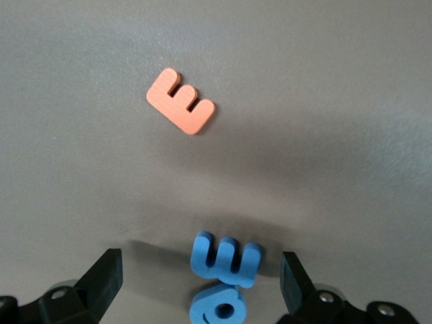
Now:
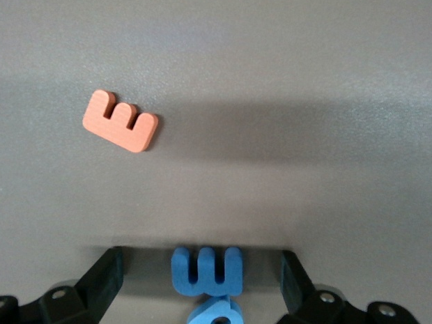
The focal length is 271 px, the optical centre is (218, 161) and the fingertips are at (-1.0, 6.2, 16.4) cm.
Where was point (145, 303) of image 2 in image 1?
[159, 273]
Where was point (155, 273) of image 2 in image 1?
[176, 249]
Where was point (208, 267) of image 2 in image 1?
[226, 255]
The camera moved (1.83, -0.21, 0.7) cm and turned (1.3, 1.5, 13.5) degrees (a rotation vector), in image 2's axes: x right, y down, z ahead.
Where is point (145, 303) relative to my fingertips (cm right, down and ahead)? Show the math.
In image 1: (159, 273)
Lens distortion: small
With the camera's turn undone = (159, 273) rotated by (-1.3, -1.5, -13.5) degrees = (180, 293)
Disparity in x = 180 - 145 = 35 px
Pixels from centre = 180 - 218 = -38 px
Depth = (focal length * move right - pixels from centre * move ahead) / disparity = (271 * 1.83 - (-38) * 0.7) / 35 = (495.93 - (-26.6)) / 35 = 522.53 / 35 = 14.9 cm
Right of the camera = (x - centre x) * depth / focal length = (145 - 218) * 14.9 / 271 = -4.0 cm
Down from the camera = (y - centre y) * depth / focal length = (303 - 161) * 14.9 / 271 = 7.8 cm
From the fingertips = (right, down, depth) - fingertips = (-4.0, 7.8, 14.9) - (-1.0, 6.2, 16.4) = (-3.0, 1.6, -1.5) cm
Would the fingertips close on that exact spot? maybe
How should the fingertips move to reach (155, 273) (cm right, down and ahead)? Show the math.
In image 1: (176, 249)
Lens distortion: small
With the camera's turn undone = (176, 249) rotated by (-1.3, -1.5, -13.5) degrees = (191, 264)
Disparity in x = 191 - 155 = 36 px
Pixels from centre = 191 - 218 = -27 px
Depth = (focal length * move right - pixels from centre * move ahead) / disparity = (271 * 1.83 - (-27) * 0.7) / 36 = (495.93 - (-18.9)) / 36 = 514.83 / 36 = 14.3 cm
Right of the camera = (x - centre x) * depth / focal length = (155 - 218) * 14.3 / 271 = -3.3 cm
Down from the camera = (y - centre y) * depth / focal length = (273 - 161) * 14.3 / 271 = 5.9 cm
From the fingertips = (right, down, depth) - fingertips = (-3.3, 5.9, 14.3) - (-1.0, 6.2, 16.4) = (-2.3, -0.3, -2.1) cm
Would the fingertips close on that exact spot? maybe
